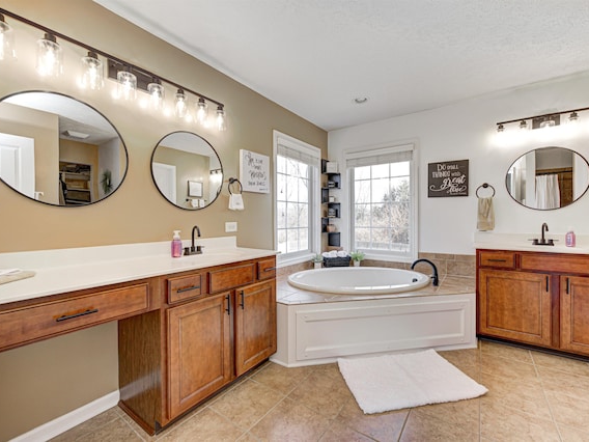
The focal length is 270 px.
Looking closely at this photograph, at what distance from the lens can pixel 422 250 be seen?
3353 mm

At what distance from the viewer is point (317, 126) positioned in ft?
12.6

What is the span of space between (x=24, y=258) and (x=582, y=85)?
4.48 metres

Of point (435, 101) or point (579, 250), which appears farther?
point (435, 101)

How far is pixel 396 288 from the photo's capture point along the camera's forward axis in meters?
2.45

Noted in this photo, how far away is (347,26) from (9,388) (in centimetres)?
288

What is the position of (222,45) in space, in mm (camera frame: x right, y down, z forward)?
(-554, -1360, 2125)

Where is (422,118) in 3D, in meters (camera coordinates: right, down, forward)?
(1.59, -1.27, 3.35)

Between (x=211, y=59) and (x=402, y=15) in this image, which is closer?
(x=402, y=15)

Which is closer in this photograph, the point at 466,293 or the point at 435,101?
the point at 466,293

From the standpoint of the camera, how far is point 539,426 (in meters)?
1.52

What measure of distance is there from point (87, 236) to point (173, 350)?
0.85m

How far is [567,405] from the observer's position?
1692mm

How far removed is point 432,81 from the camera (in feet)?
8.64

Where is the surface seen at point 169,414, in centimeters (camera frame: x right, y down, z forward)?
(-68, 106, 152)

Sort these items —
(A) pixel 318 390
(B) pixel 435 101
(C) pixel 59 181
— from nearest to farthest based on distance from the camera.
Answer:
(C) pixel 59 181 < (A) pixel 318 390 < (B) pixel 435 101

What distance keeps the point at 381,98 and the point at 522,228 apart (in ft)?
6.64

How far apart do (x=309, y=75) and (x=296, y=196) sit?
1460mm

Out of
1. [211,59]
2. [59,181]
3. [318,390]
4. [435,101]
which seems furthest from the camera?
[435,101]

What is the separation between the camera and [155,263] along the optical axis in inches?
67.8

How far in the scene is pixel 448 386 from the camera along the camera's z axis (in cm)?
188

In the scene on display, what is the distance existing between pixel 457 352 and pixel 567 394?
2.35 ft

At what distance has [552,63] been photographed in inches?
90.8
